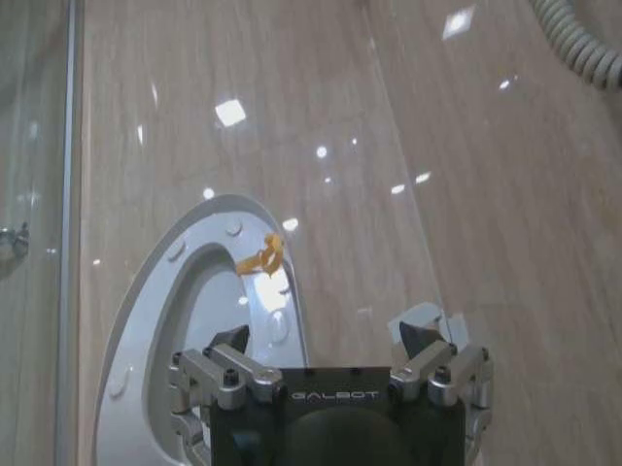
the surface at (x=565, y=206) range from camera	10 inches
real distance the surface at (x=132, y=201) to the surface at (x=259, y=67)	21 inches
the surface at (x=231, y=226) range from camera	25 inches
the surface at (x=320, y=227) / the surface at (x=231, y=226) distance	12 inches
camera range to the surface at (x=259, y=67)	41 inches
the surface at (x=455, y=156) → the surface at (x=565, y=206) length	9 inches
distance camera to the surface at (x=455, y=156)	19 inches
